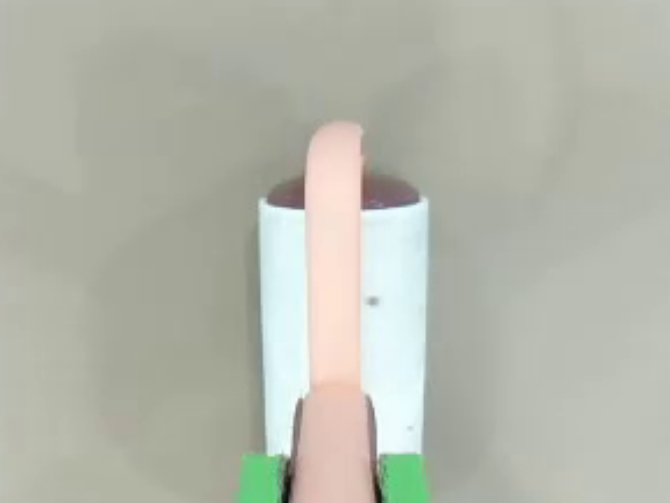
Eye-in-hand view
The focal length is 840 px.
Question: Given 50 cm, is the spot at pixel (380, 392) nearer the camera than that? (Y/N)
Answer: Y

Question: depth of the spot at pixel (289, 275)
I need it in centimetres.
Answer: approx. 20 cm

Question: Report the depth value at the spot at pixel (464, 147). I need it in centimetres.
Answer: approx. 25 cm

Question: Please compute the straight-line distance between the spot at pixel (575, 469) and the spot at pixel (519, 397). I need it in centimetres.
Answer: approx. 4 cm

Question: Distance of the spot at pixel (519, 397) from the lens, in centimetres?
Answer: approx. 27 cm

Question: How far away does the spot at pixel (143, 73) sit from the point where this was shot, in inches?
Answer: approx. 9 in

